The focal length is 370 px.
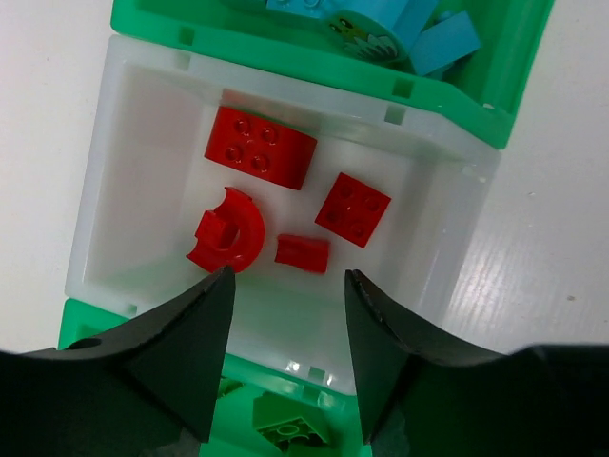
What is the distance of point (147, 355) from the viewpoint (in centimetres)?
6.8

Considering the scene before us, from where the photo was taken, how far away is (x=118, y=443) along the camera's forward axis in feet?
0.21

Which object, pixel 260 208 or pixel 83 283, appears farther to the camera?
pixel 260 208

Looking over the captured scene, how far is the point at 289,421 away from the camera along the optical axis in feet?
0.70

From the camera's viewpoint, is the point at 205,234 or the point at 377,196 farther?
the point at 205,234

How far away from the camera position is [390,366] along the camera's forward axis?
73 mm

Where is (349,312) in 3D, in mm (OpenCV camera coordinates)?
(17, 29, 133)

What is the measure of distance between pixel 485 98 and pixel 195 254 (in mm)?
177

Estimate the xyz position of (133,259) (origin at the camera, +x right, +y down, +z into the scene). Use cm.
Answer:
(-9.1, 1.5, 19.9)

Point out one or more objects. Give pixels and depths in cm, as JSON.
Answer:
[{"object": "white bin", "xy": [447, 228], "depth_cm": 17.5}]

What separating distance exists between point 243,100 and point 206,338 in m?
0.11

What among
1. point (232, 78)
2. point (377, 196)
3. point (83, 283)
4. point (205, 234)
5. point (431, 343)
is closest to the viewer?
point (431, 343)

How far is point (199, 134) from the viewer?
23.3 centimetres

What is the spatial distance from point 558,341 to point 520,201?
8.6cm

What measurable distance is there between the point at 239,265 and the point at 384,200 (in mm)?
94

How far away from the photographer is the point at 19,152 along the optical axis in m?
0.26

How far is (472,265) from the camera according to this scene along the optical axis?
21.8cm

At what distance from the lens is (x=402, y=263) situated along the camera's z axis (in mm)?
216
